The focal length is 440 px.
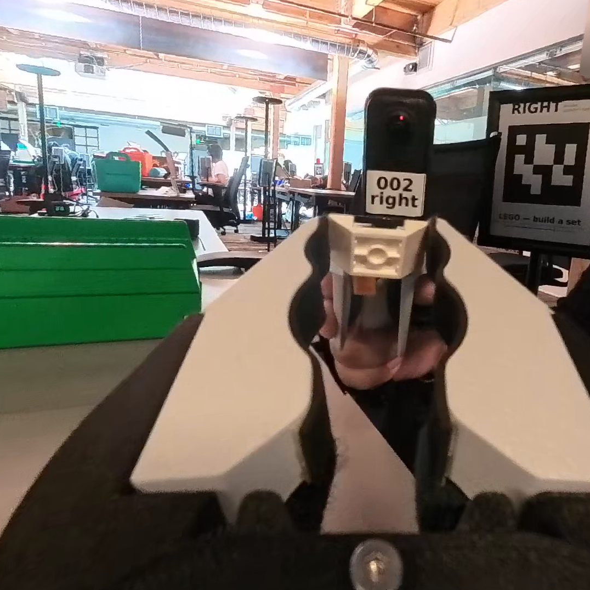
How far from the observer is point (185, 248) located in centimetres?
46.9

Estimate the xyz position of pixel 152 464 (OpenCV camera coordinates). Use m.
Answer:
(-0.019, 0.025, 0.072)

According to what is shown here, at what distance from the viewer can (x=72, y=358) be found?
1.502ft

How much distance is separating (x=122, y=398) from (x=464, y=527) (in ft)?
0.191

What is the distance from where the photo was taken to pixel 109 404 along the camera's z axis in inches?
3.25

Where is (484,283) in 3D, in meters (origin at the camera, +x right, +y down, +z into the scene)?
(0.045, -0.003, 0.096)

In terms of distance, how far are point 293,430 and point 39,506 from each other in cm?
3.4

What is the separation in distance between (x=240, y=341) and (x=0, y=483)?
263mm

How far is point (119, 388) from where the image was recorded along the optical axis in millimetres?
85

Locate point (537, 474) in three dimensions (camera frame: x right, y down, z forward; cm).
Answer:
(3.5, 2.6, 6.0)

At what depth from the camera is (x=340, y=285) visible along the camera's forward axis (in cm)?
18.1

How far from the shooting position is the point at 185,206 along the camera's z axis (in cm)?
417.3

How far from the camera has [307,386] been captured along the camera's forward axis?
7.9 cm

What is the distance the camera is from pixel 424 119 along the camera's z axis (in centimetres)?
25.7

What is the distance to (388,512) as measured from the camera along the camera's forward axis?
0.247m
